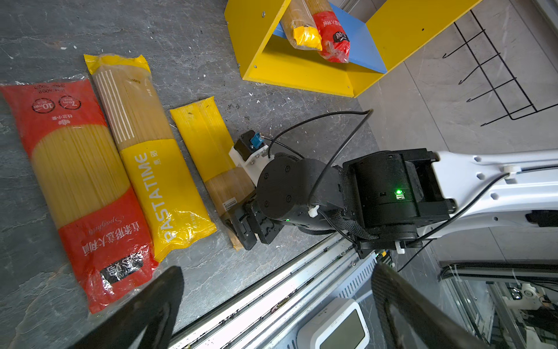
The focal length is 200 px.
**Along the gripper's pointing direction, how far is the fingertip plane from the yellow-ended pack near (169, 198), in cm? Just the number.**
18.1

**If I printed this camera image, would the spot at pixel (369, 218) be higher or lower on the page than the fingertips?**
higher

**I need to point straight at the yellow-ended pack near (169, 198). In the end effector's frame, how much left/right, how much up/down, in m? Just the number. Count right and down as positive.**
(-0.161, 0.084)

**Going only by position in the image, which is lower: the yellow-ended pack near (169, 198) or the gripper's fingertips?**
the gripper's fingertips

